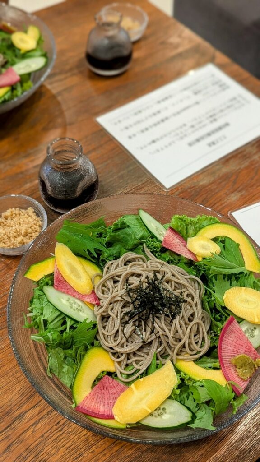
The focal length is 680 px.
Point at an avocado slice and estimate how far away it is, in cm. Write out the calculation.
Position in the image: (90, 371)
Edges: (73, 399), (104, 349)
Size in the image = √((104 - 73)² + (399 - 349)²) = 59 px
True size ≈ 5.4 cm
Depth = focal length · true size / size in the image = 680 · 5.4 / 59 = 62.2 cm
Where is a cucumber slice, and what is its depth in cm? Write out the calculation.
Position in the image: (69, 304)
Edges: (42, 288), (95, 320)
Size in the image = √((95 - 42)² + (320 - 288)²) = 62 px
True size ≈ 5.9 cm
Depth = focal length · true size / size in the image = 680 · 5.9 / 62 = 64.7 cm
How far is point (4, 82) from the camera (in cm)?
84.2
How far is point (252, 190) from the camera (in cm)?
80.8
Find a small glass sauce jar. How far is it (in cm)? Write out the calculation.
Position in the image: (67, 176)
Edges: (63, 138), (69, 210)
Size in the image = √((69 - 63)² + (210 - 138)²) = 72 px
True size ≈ 7.8 cm
Depth = focal length · true size / size in the image = 680 · 7.8 / 72 = 73.7 cm
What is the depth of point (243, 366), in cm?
60.1
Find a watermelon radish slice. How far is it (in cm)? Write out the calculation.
Position in the image: (231, 350)
Edges: (231, 316), (238, 395)
Size in the image = √((238 - 231)² + (395 - 316)²) = 79 px
True size ≈ 7.3 cm
Depth = focal length · true size / size in the image = 680 · 7.3 / 79 = 62.8 cm
